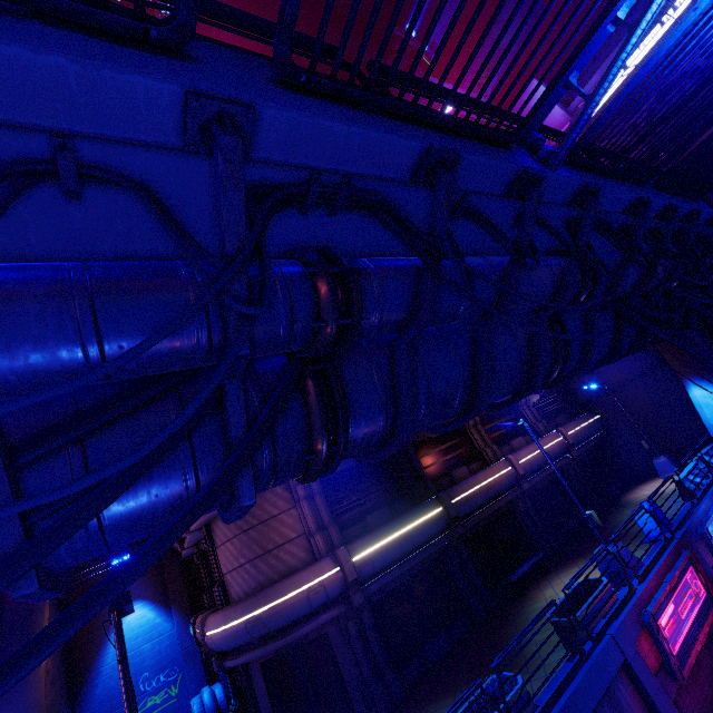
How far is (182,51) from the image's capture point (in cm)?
218

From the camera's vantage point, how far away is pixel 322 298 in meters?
3.10

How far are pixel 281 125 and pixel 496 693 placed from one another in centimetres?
1115

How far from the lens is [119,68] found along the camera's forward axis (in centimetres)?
184

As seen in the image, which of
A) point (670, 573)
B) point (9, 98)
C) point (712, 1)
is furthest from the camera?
point (670, 573)

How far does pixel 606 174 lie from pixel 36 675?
73.7 feet

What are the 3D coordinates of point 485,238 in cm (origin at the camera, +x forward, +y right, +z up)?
(505, 182, 166)

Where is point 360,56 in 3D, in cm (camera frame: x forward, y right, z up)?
(257, 3, 216)

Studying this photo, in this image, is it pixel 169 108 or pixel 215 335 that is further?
pixel 215 335

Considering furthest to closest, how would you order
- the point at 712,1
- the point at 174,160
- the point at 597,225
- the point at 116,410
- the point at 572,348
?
the point at 572,348 → the point at 597,225 → the point at 712,1 → the point at 116,410 → the point at 174,160

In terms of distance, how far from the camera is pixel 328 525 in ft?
43.8

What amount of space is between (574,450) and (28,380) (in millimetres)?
23692

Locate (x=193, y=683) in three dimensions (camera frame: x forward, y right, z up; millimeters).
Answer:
(18781, -8598, -17226)

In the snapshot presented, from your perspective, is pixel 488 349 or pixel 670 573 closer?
pixel 488 349

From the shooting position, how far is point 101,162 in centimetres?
222

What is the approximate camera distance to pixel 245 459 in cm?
297

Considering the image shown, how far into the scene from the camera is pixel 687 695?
383 inches

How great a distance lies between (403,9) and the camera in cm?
4362

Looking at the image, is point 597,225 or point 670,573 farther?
point 670,573

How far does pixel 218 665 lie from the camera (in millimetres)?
12430

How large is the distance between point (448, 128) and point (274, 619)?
1346 cm

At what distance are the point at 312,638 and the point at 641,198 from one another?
15.1 metres

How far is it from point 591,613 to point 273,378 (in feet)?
37.3
